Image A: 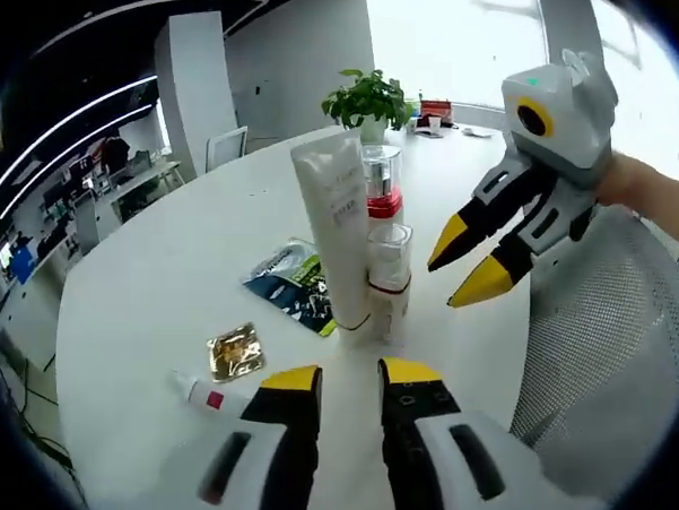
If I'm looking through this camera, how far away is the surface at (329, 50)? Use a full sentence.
The scene depth at the surface at (329, 50) is 190 cm.
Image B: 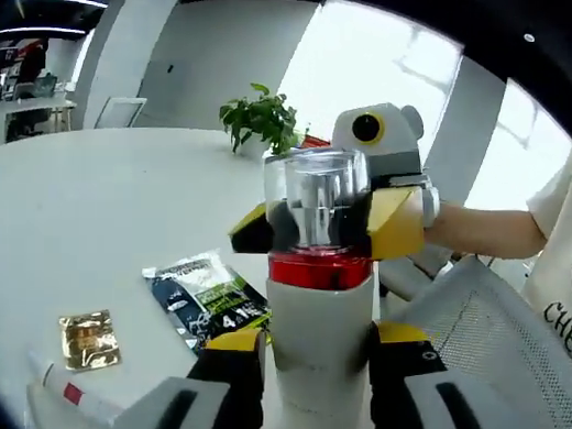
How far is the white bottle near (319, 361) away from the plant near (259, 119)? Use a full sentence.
The white bottle near (319, 361) and the plant near (259, 119) sit about 95 cm from each other.
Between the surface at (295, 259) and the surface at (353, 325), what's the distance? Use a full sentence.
The real-world distance between the surface at (295, 259) and the surface at (353, 325) is approximately 3 cm.
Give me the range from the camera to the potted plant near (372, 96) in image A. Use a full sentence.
The camera is separated from the potted plant near (372, 96) in image A by 78 cm.
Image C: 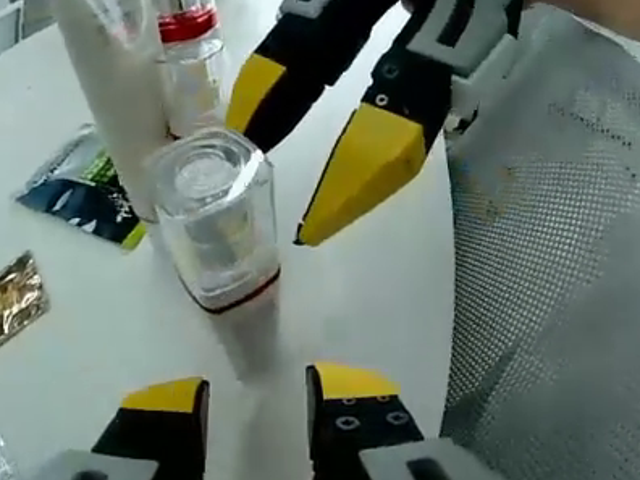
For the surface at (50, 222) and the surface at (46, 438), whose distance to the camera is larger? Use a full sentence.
From the camera's viewpoint, the farther of the surface at (50, 222) and the surface at (46, 438) is the surface at (50, 222).
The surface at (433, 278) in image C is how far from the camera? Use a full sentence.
The surface at (433, 278) in image C is at a depth of 20 cm.
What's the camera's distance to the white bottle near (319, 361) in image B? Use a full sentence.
Along the camera's viewing axis, the white bottle near (319, 361) in image B is 7 cm out.
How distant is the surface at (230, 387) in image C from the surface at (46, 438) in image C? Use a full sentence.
The actual distance between the surface at (46, 438) in image C and the surface at (230, 387) in image C is close to 11 cm.
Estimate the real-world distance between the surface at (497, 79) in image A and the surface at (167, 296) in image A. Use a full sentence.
The actual distance between the surface at (497, 79) in image A and the surface at (167, 296) in image A is close to 256 cm.
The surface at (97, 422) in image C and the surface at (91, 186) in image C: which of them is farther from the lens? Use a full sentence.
Given the surface at (97, 422) in image C and the surface at (91, 186) in image C, the farther one from the lens is the surface at (91, 186) in image C.
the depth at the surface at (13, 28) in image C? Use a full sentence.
In camera coordinates, the surface at (13, 28) in image C has a depth of 71 cm.
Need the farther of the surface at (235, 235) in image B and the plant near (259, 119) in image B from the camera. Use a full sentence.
Between the surface at (235, 235) in image B and the plant near (259, 119) in image B, the greater distance from the camera belongs to the plant near (259, 119) in image B.
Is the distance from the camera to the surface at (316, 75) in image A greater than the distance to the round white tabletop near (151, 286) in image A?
yes
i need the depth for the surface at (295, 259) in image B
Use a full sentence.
The surface at (295, 259) in image B lies at roughly 8 cm from the camera.
